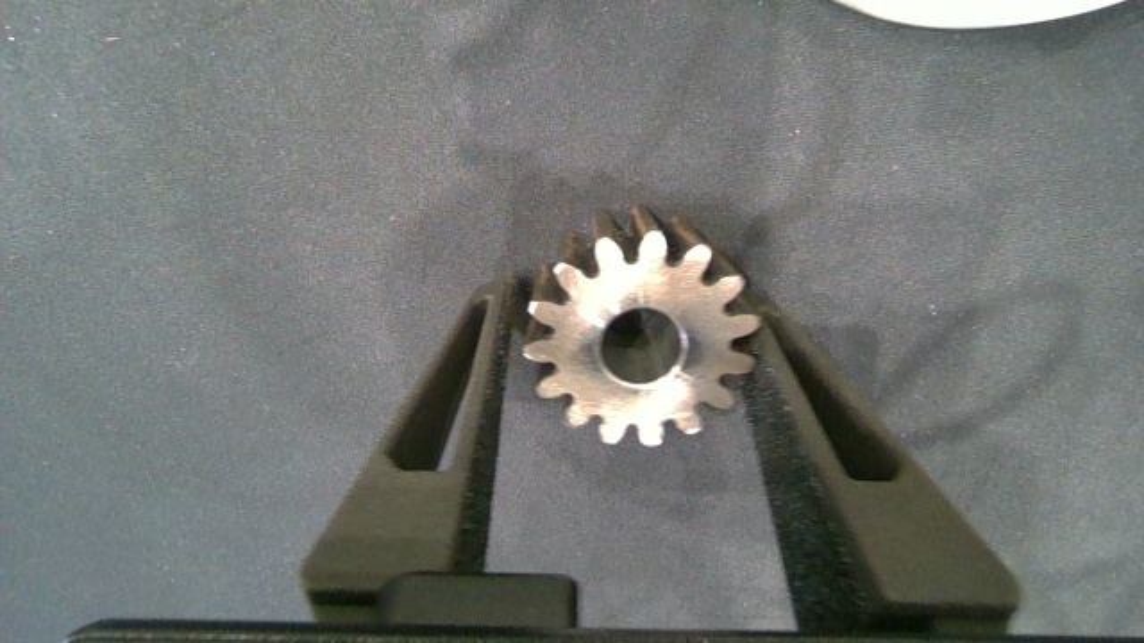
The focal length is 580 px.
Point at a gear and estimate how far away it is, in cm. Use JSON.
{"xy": [640, 333], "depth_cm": 11.6}
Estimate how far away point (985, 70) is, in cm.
11.0
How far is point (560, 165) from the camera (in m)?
0.12
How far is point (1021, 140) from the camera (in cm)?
11.4
